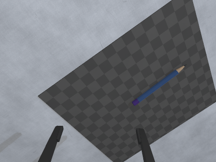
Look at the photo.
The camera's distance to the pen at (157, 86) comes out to 234 millimeters.
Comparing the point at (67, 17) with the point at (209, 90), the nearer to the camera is the point at (67, 17).
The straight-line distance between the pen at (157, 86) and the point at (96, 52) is 116 millimeters.
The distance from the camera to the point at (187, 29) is 212 millimeters.
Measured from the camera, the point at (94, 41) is 189 millimeters away.
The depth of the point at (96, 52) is 196 millimeters.
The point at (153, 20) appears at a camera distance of 194 millimeters.
